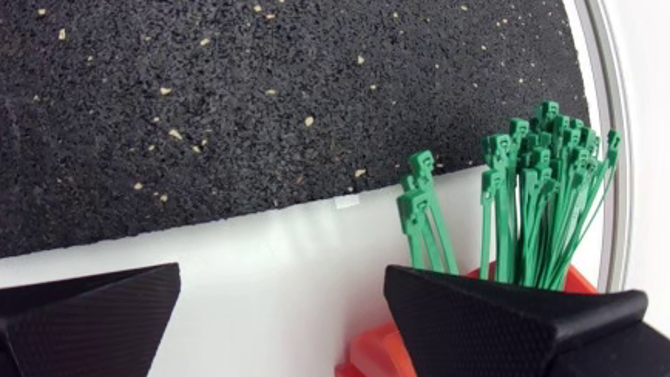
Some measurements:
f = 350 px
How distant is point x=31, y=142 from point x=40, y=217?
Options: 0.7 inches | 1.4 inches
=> 1.4 inches
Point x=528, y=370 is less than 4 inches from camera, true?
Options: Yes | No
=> Yes
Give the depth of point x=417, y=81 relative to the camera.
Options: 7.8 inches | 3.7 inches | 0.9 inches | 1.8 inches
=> 7.8 inches
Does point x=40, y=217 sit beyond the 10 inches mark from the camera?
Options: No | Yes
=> No
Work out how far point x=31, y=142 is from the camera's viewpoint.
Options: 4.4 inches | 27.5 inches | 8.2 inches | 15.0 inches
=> 4.4 inches
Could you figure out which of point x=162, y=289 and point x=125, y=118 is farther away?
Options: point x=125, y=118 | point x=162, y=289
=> point x=125, y=118
